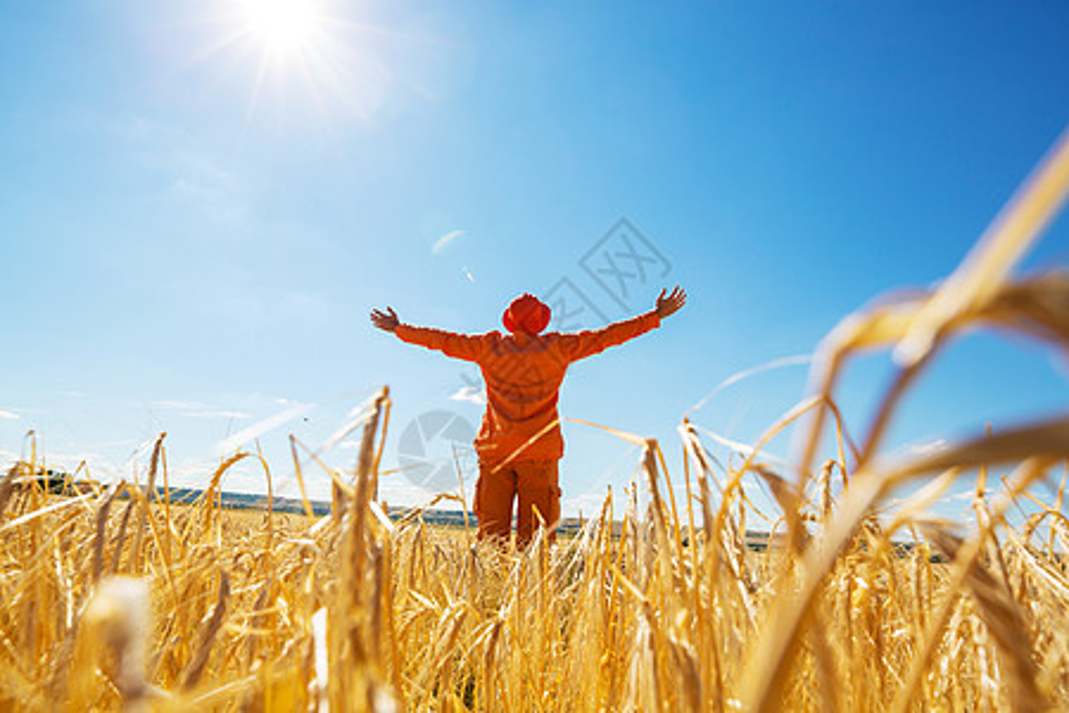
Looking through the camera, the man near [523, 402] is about 380.0 centimetres away.
